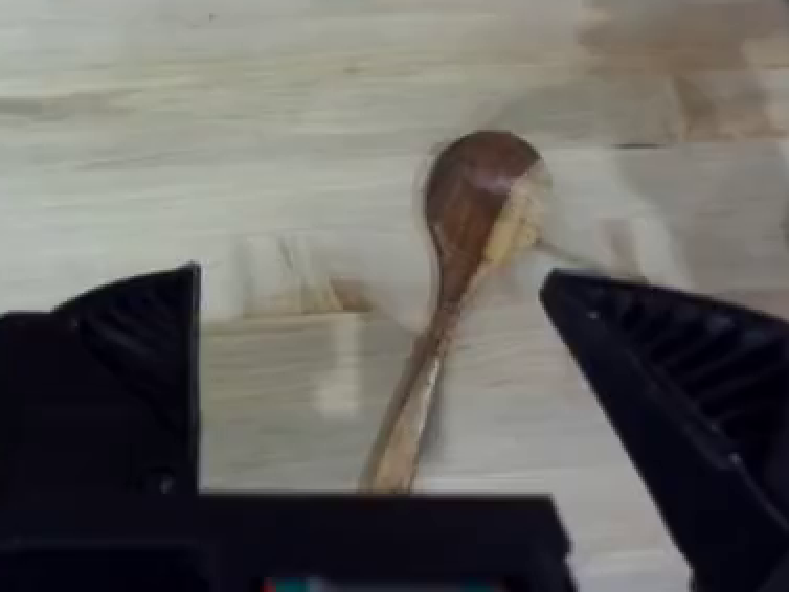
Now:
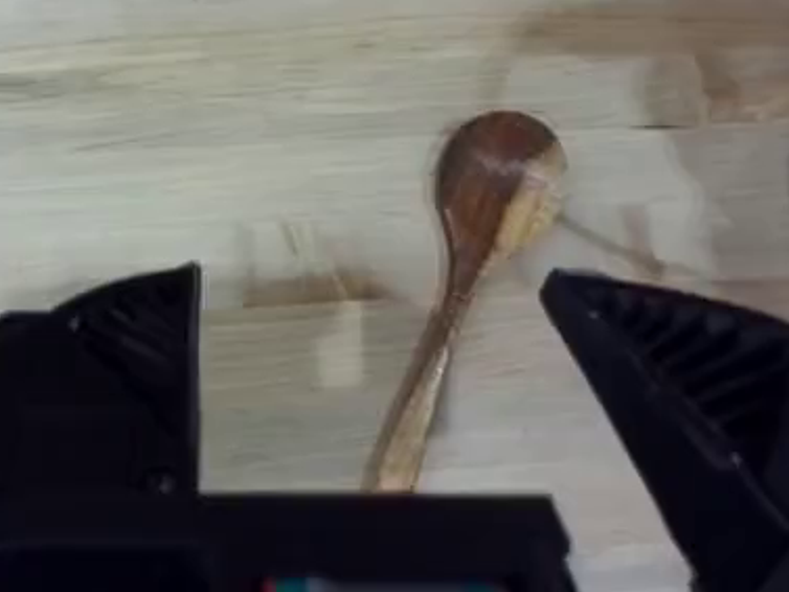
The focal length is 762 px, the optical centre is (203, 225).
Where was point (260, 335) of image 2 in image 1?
[257, 346]
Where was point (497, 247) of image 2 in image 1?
[485, 260]
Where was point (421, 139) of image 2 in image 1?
[409, 158]
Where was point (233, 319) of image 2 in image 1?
[231, 330]
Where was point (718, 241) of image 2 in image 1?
[697, 255]
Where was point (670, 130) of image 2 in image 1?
[649, 149]
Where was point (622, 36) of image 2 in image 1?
[600, 60]
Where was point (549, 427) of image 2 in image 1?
[539, 436]
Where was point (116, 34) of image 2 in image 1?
[118, 60]
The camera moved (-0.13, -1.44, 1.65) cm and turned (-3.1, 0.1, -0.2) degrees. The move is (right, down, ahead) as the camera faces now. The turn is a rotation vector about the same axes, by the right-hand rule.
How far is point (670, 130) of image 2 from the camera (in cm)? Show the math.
Match in image 1: (649, 149)
Lens distortion: small
Corrected for the turn = (649, 149) rotated by (3.1, -0.1, 0.2) degrees = (651, 109)
Shift in y = 109 - 130 = -21 px
Pixels from centre = 109 - 225 = -116 px
Depth = (focal length · move down - pixels from centre · move ahead) / shift = (762 · (-1.44) - (-116) · 1.65) / (-21) = (-1097.28 - (-191.4)) / (-21) = -905.88 / (-21) = 43.1 cm
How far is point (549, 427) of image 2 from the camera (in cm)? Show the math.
Match in image 1: (539, 436)
Lens distortion: small
Corrected for the turn = (539, 436) rotated by (3.1, -0.1, 0.2) degrees = (532, 393)
Shift in y = 393 - 427 = -34 px
Pixels from centre = 393 - 225 = 168 px
Depth = (focal length · move down - pixels from centre · move ahead) / shift = (762 · (-1.44) - 168 · 1.65) / (-34) = (-1097.28 - 277.2) / (-34) = -1374.48 / (-34) = 40.4 cm
